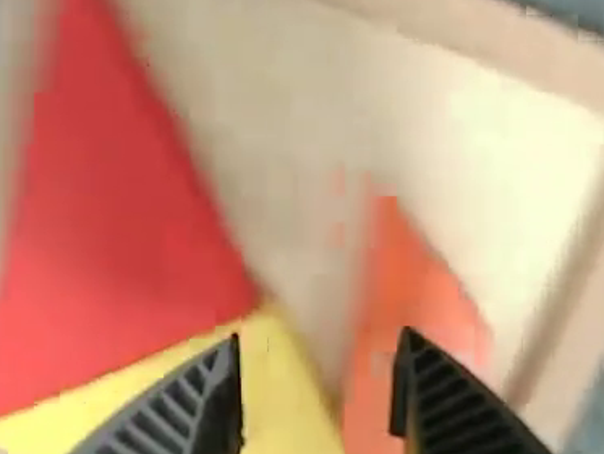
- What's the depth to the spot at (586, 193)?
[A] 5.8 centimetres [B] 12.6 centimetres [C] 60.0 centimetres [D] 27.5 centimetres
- B
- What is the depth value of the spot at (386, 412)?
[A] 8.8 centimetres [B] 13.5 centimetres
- B
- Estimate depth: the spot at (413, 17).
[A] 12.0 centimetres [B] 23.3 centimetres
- A
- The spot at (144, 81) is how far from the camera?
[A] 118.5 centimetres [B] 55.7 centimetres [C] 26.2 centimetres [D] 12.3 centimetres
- D
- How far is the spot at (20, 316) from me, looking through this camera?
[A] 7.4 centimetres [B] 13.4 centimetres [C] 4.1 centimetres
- B
